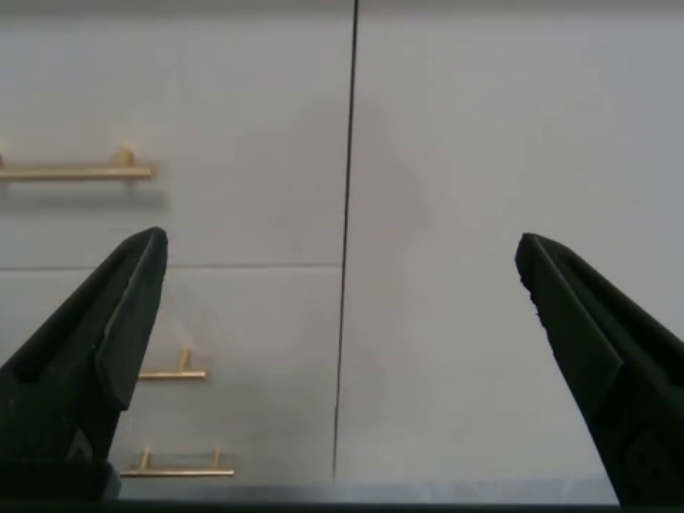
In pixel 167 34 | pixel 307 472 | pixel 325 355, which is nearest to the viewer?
pixel 167 34

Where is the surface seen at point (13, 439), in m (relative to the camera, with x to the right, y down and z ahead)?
(-0.049, 0.027, 0.065)

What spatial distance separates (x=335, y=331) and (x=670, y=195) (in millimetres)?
302

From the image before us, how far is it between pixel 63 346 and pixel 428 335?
428 millimetres

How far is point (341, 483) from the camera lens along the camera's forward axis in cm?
76.0

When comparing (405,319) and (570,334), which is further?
(405,319)

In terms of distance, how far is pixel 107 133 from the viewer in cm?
29.5

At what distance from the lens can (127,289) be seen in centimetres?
9.9

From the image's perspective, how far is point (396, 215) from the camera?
14.52 inches

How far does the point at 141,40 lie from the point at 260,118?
82 millimetres

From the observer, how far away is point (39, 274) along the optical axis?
37.4 centimetres

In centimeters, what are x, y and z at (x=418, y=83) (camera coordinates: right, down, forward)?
(4.7, -10.7, 29.0)

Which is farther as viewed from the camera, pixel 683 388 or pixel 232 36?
pixel 232 36

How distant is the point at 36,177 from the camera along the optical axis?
0.285 meters

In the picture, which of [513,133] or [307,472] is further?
[307,472]

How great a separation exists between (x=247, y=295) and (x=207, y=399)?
191mm

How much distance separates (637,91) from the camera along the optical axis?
304 millimetres

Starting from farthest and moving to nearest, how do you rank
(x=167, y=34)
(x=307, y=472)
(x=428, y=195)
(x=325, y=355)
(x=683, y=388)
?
1. (x=307, y=472)
2. (x=325, y=355)
3. (x=428, y=195)
4. (x=167, y=34)
5. (x=683, y=388)

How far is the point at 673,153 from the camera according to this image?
1.125 ft

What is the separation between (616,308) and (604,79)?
252mm

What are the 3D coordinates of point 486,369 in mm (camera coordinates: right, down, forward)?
(162, 129, 537)

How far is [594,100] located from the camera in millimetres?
305

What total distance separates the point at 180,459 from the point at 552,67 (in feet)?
2.111
